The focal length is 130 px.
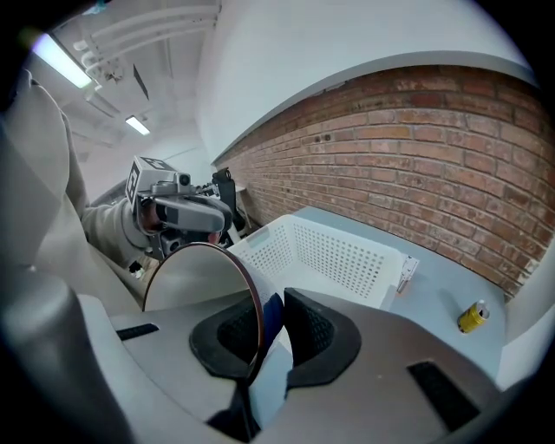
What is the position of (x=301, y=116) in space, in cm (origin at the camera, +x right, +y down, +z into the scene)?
(14.7, -64.1, 65.8)

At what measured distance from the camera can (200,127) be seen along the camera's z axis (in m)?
2.678

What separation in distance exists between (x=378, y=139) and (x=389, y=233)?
0.439 m

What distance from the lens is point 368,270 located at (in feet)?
0.901

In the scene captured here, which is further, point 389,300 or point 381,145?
point 381,145

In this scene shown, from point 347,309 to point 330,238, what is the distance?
28.9 cm

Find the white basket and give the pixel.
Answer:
[339, 252]

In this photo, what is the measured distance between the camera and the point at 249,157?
60.08 inches

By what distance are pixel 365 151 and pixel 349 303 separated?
2.134ft

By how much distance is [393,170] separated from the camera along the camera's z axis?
411mm

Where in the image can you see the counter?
(442, 285)

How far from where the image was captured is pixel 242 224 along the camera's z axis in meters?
1.760

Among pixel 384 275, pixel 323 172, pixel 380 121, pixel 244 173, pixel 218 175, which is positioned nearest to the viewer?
pixel 384 275

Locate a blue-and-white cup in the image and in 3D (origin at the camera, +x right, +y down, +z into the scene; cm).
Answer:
(195, 280), at (-8.2, 5.8, 11.3)

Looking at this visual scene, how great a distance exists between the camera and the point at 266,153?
116.0 cm

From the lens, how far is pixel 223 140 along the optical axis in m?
1.641

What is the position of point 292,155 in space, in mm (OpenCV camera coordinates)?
(115, -490, 893)

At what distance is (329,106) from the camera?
0.490 metres

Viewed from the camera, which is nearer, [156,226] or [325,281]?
[156,226]

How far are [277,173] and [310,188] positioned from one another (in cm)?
42.1
